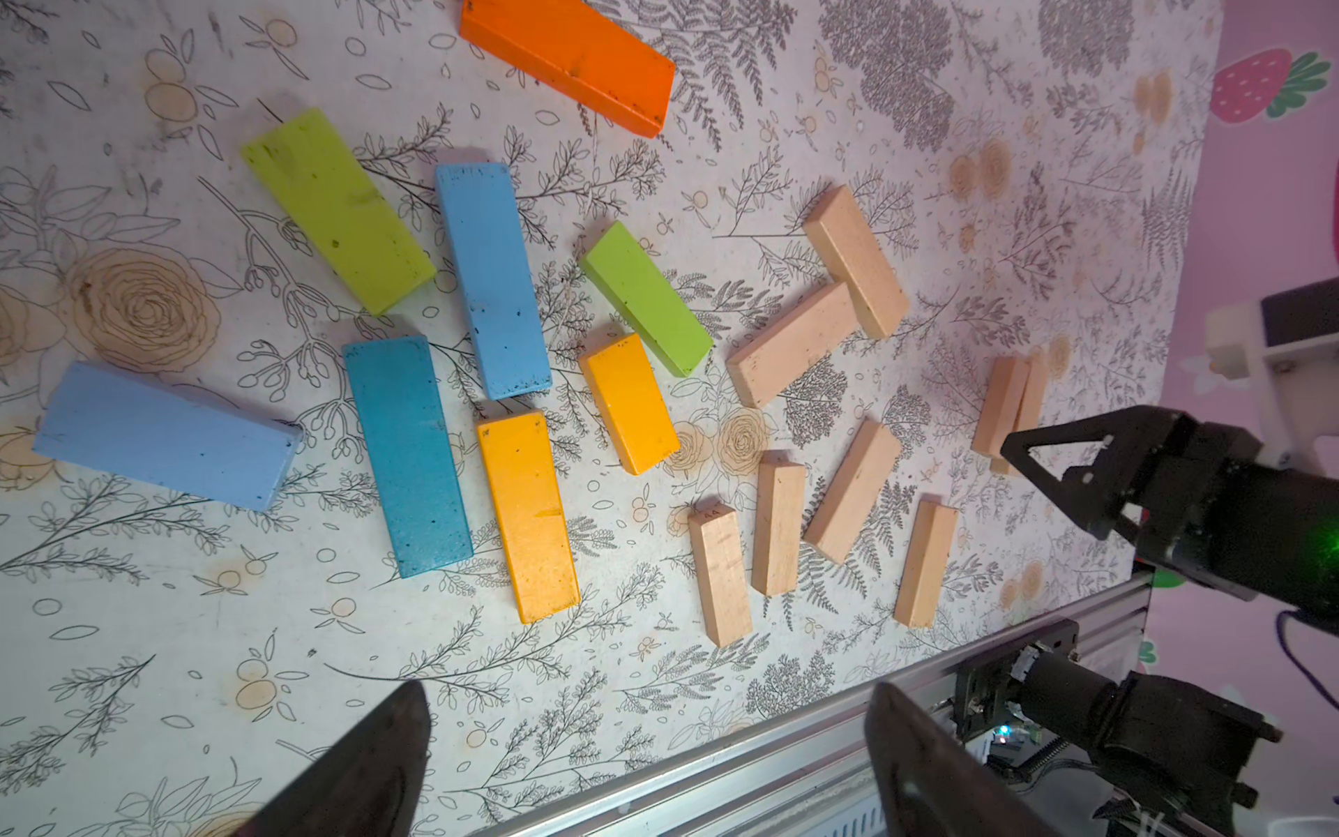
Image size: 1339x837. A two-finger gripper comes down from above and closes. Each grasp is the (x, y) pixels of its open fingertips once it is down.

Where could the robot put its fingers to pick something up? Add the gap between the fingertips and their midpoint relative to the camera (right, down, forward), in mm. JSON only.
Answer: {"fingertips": [[583, 428], [669, 381]], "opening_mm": 52, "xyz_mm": [-12, -14, 237]}

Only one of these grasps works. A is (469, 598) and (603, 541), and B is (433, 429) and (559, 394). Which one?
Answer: A

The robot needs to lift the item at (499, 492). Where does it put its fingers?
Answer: [[459, 582], [596, 483]]

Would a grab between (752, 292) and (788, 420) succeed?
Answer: Yes

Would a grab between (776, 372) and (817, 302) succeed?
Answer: No

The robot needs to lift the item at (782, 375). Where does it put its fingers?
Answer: [[774, 300], [805, 382]]

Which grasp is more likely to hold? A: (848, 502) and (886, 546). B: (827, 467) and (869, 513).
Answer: B

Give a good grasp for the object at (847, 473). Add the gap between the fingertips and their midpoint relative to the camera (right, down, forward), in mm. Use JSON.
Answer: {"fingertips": [[820, 452], [891, 494]], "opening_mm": 79, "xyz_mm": [140, 26, 319]}

